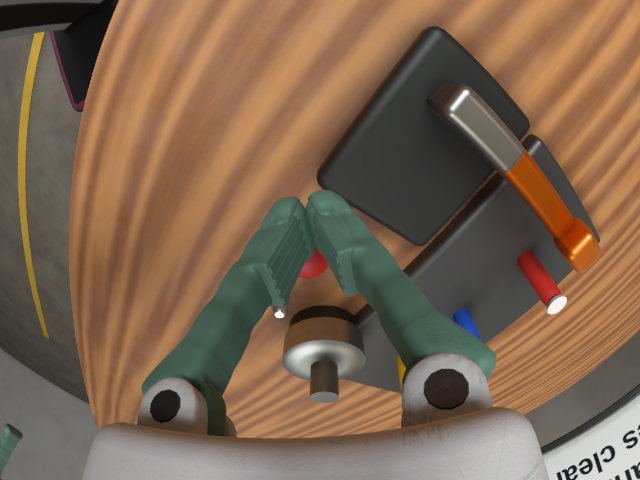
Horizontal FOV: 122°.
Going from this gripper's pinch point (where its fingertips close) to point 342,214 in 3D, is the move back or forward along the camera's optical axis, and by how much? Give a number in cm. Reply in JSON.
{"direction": "back", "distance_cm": 2.1}

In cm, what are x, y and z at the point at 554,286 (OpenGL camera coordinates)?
(26.4, -5.2, -26.4)

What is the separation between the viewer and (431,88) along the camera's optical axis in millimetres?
209

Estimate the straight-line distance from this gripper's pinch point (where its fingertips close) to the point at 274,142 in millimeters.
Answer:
160

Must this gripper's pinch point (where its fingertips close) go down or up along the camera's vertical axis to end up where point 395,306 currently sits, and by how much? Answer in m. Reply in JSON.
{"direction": "down", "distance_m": 0.026}

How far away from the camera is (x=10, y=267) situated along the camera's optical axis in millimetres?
1390

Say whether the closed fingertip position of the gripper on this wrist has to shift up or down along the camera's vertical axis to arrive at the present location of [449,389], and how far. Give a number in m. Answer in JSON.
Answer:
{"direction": "down", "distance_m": 0.038}

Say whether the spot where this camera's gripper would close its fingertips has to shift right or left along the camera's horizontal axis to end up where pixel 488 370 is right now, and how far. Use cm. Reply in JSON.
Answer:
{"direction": "right", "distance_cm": 4.2}

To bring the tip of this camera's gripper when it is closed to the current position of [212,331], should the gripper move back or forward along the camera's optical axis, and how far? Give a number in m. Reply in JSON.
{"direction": "back", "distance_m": 0.055}

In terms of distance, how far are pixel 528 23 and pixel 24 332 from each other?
3873 millimetres

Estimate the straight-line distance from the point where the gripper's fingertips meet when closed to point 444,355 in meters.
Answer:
0.09

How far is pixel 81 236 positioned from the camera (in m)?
0.33

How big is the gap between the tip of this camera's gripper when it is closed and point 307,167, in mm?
159

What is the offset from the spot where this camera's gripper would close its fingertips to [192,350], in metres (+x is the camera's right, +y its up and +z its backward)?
(-0.032, -0.040, 0.060)

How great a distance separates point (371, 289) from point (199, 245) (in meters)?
0.29

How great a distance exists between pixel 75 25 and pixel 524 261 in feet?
3.81

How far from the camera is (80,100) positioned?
0.64 meters

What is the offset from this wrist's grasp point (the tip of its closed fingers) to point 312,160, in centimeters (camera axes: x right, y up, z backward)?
(-0.3, 6.6, -14.3)

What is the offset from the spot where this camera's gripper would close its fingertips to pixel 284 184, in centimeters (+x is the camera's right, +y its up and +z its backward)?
(-3.1, 4.6, -15.8)

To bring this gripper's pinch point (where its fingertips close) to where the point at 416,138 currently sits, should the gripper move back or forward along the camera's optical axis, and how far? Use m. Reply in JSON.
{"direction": "forward", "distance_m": 0.099}
